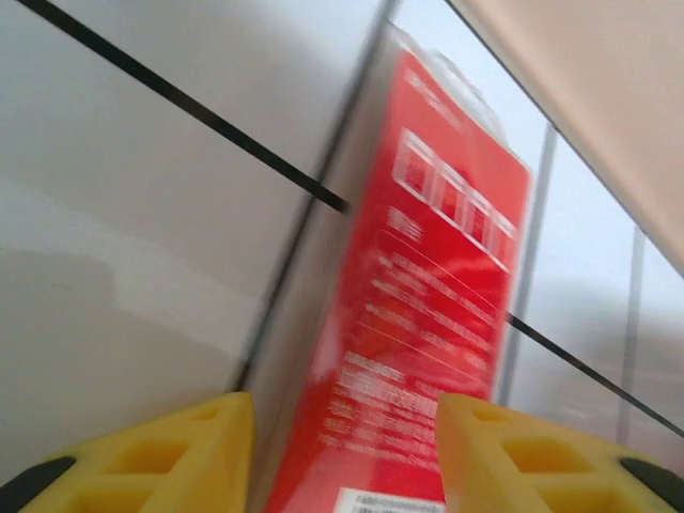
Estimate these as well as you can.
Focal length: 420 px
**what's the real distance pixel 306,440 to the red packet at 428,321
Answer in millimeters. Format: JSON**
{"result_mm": 47}

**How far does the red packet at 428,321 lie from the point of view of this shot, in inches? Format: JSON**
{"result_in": 4.7}

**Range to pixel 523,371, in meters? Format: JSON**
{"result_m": 0.162}

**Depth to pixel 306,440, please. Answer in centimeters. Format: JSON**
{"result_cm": 9.6}

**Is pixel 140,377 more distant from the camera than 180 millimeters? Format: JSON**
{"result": false}

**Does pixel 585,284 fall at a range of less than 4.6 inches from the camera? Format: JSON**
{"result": false}

